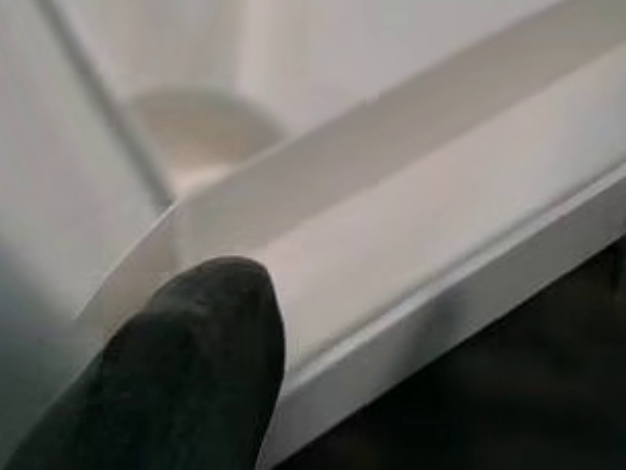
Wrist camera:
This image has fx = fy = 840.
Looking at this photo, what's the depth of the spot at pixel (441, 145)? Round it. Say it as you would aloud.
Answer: Sixteen centimetres.
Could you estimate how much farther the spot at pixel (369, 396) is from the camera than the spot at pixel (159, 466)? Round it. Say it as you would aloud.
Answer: Nine centimetres.
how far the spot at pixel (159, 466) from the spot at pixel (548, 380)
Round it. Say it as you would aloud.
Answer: Eleven centimetres.
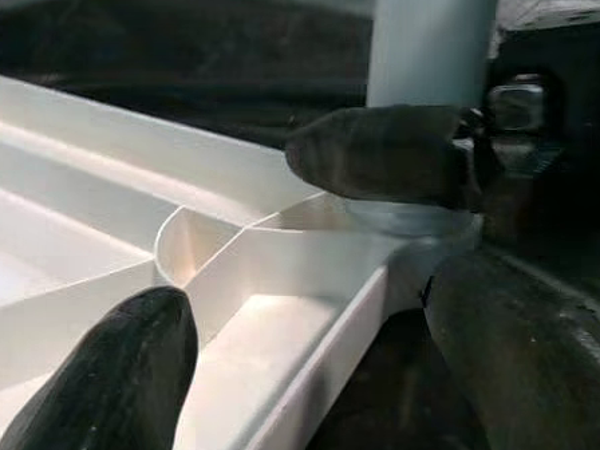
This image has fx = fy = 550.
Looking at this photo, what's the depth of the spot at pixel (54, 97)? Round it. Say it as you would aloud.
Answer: Twenty-nine centimetres.
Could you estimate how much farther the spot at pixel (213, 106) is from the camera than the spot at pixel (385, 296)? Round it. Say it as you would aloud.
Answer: Fourteen centimetres.
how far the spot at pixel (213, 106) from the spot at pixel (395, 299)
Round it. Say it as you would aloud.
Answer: Nineteen centimetres.
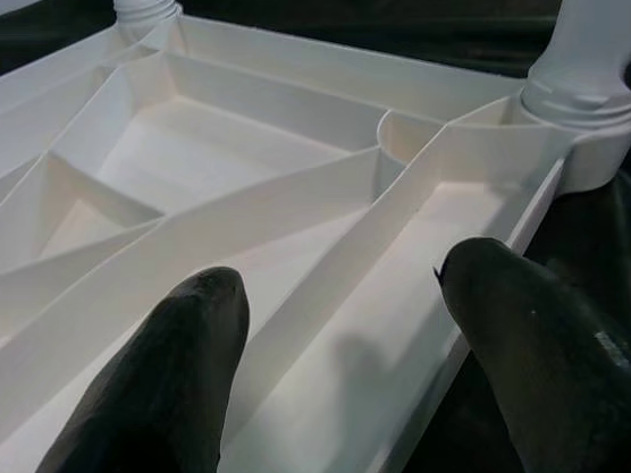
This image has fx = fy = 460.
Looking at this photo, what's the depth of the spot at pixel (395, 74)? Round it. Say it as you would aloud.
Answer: Twenty-six centimetres.
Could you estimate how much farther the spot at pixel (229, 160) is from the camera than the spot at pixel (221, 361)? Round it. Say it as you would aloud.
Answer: Seventeen centimetres.
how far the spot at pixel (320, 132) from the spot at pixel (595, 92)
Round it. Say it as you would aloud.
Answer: Thirteen centimetres.
